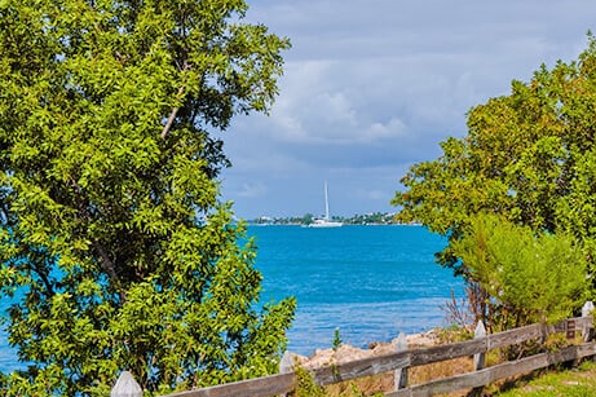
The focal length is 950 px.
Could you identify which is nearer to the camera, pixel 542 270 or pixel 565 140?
pixel 542 270

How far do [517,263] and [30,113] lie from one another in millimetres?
9873

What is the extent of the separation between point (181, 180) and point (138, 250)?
1.76 metres

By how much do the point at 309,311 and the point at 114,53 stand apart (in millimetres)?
50704

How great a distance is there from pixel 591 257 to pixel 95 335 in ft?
48.6

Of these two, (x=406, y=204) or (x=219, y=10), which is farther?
(x=406, y=204)

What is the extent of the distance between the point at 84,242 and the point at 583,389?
9519mm

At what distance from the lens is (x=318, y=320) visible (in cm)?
6127

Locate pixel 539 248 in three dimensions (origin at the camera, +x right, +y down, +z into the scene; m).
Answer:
(5.05, 1.05, 19.77)

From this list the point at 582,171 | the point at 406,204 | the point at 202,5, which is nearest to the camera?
the point at 202,5

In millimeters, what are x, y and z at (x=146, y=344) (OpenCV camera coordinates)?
(-2706, 2614, 17259)

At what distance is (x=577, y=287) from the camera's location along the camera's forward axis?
20204mm

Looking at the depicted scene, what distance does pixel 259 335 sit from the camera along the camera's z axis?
17754 mm

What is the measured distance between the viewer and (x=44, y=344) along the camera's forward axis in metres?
17.1

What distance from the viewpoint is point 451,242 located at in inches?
1092

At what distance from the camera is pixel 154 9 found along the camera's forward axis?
19.4 m

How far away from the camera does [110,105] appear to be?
54.2 feet

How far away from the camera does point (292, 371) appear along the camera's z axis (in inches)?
498

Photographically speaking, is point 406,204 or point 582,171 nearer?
point 582,171

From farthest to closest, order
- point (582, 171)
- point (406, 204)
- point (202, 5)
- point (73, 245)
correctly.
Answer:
point (406, 204)
point (582, 171)
point (202, 5)
point (73, 245)

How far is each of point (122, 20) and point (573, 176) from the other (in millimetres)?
14459

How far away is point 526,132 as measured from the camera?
29002mm

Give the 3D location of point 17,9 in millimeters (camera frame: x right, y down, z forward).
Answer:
(-5333, -3593, 18218)
